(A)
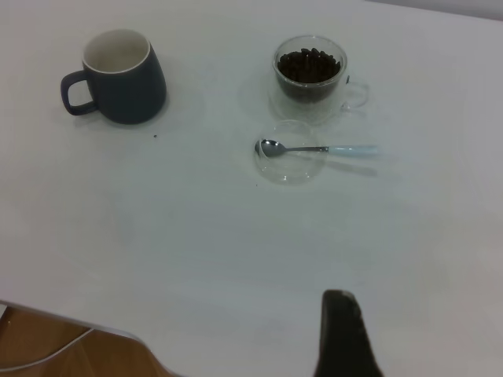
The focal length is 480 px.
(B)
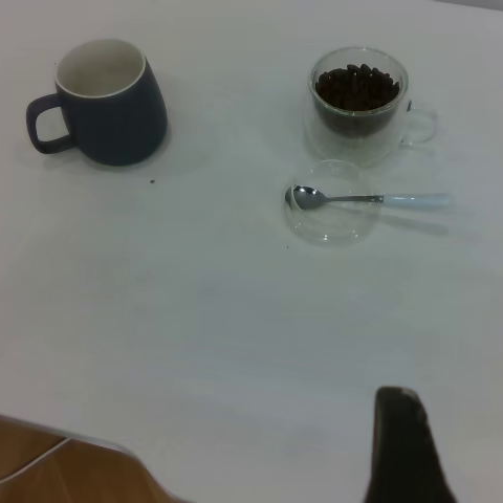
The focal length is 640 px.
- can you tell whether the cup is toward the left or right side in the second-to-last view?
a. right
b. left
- b
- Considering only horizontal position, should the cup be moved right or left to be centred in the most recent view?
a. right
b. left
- a
